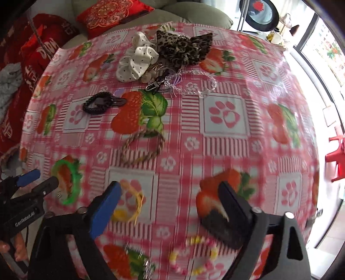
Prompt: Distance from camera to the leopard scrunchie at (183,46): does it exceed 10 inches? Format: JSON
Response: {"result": false}

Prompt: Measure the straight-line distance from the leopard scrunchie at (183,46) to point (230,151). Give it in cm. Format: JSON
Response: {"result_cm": 18.4}

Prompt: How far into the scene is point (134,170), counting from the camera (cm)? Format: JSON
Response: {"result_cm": 17.0}

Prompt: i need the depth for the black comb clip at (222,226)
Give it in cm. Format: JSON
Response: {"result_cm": 13.6}

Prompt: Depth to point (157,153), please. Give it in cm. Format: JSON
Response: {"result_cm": 17.3}

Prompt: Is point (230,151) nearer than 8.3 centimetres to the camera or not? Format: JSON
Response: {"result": false}

